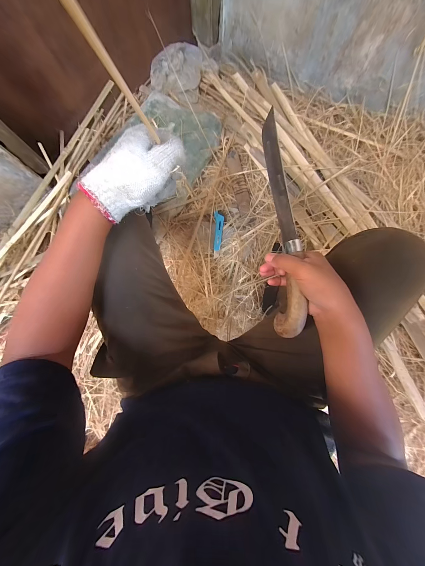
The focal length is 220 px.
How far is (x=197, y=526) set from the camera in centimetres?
15.6

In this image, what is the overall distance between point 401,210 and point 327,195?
0.682 ft

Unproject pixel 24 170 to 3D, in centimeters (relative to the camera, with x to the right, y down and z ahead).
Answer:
(-60.8, -36.3, 69.8)

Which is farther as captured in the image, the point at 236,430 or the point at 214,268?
the point at 214,268

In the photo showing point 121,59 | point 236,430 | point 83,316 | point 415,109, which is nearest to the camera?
point 236,430

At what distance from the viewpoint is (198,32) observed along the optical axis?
32.82 inches

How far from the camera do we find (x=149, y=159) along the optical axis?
0.235 meters

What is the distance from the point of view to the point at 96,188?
23.5 cm

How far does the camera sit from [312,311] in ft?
1.000

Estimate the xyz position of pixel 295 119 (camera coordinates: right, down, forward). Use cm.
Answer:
(26.5, -52.3, 68.8)

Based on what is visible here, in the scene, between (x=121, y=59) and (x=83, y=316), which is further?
(x=121, y=59)

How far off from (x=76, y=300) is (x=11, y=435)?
146 mm

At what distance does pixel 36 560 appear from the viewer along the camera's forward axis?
0.475 feet

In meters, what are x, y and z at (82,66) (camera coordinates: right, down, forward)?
(-0.420, -0.696, 0.695)

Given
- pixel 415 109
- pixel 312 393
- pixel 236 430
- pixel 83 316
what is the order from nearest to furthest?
1. pixel 236 430
2. pixel 83 316
3. pixel 312 393
4. pixel 415 109

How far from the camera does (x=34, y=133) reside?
754mm

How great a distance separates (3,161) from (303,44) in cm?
98.6

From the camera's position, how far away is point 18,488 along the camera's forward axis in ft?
0.578

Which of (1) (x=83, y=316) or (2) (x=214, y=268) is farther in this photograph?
(2) (x=214, y=268)

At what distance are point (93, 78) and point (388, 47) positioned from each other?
88.5 cm

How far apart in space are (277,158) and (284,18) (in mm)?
685

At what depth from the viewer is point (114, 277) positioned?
0.313 meters

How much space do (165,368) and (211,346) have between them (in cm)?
11.6
